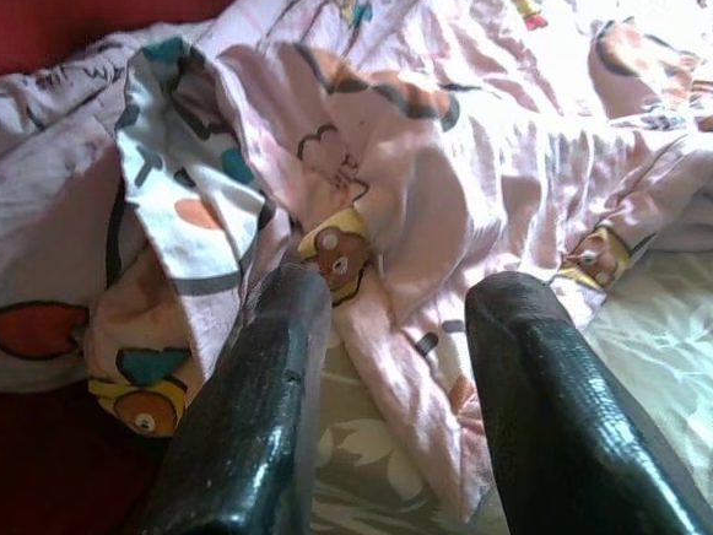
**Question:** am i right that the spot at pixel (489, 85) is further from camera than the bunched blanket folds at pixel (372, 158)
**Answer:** yep

